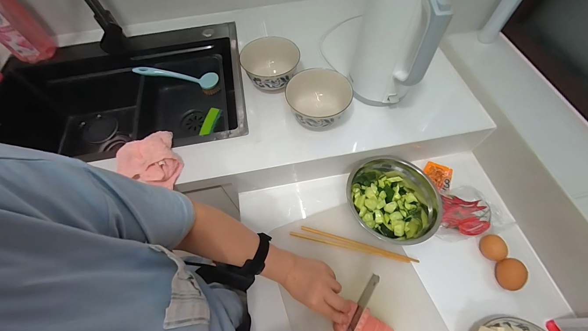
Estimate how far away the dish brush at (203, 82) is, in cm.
76.6
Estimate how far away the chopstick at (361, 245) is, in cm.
52.8
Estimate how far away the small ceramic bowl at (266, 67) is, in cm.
59.8
